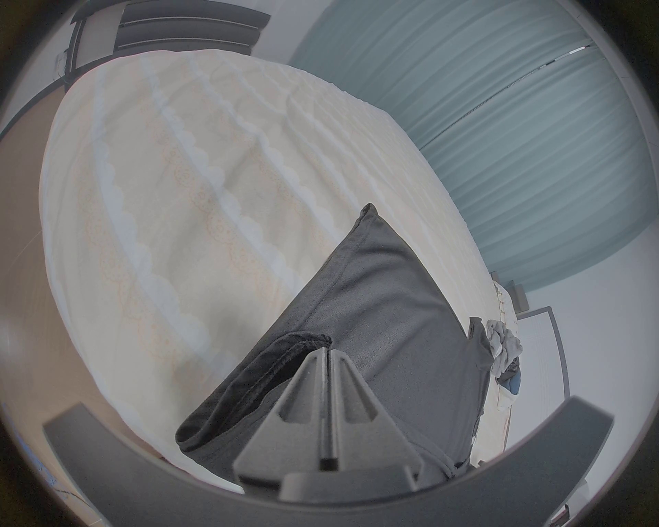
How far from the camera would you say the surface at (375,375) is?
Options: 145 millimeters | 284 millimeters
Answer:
145 millimeters
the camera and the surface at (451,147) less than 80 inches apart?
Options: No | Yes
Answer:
Yes
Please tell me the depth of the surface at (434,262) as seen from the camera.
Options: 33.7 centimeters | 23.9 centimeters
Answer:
33.7 centimeters
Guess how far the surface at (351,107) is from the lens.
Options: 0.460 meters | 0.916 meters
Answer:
0.460 meters
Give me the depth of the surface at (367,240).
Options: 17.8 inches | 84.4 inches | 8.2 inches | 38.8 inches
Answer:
8.2 inches
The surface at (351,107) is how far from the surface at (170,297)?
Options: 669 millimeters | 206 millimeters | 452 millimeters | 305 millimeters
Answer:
669 millimeters
